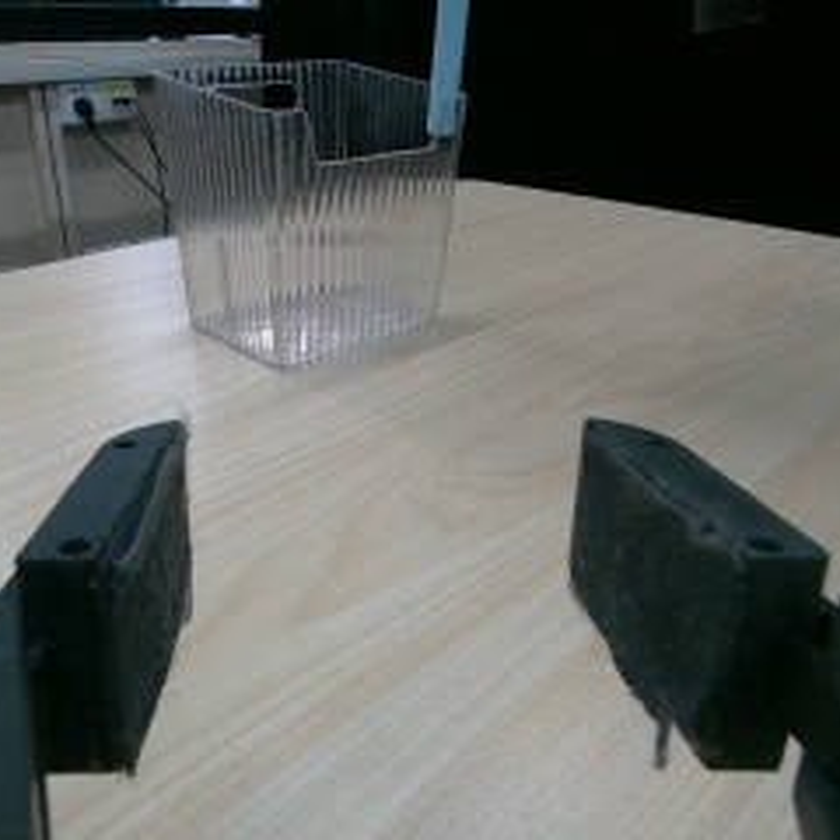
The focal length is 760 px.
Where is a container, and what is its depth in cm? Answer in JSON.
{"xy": [309, 166], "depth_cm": 28.6}
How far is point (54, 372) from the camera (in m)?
0.324
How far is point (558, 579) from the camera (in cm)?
20.5
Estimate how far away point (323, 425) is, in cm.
28.3
